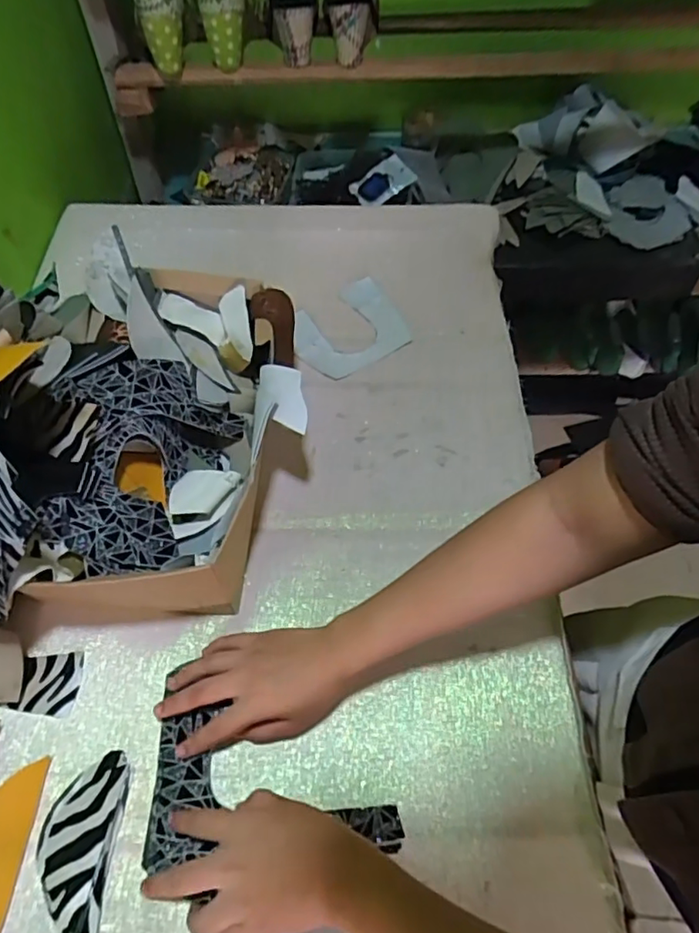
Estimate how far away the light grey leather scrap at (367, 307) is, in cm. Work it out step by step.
Opposite edges: (297, 356), (395, 307)
Physical span ≈ 13.5 cm
Span in pixels = sqrt((395 - 297)^2 + (356 - 307)^2) = 110 px
Focal length ≈ 580 px
Distance = focal length * physical span / span in pixels = 580 * 13.5 / 110 = 71.2 cm
